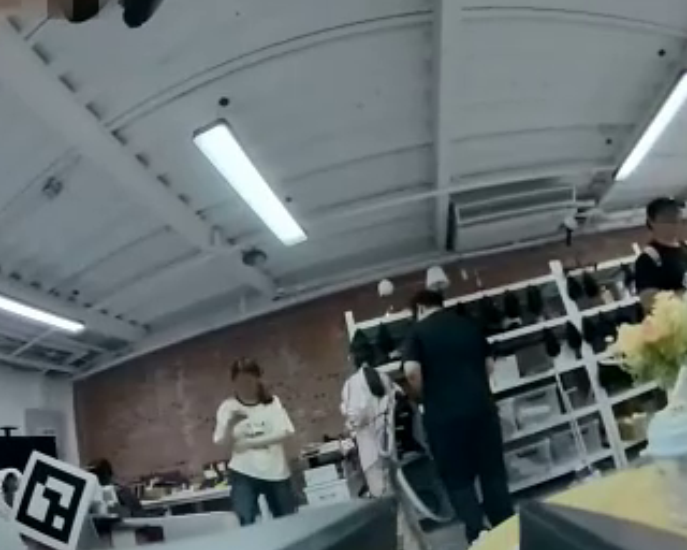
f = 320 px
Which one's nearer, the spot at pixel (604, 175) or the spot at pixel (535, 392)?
It's the spot at pixel (535, 392).
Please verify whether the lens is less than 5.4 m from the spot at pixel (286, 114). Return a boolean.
true
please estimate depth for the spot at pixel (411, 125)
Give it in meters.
It's about 2.33 m away.
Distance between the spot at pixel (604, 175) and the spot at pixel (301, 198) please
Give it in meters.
3.09 m or so.
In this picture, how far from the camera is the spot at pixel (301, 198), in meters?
2.92 m from the camera.
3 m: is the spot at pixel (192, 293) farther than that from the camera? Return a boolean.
true
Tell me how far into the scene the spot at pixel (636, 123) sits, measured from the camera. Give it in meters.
Estimated at 2.13 m.
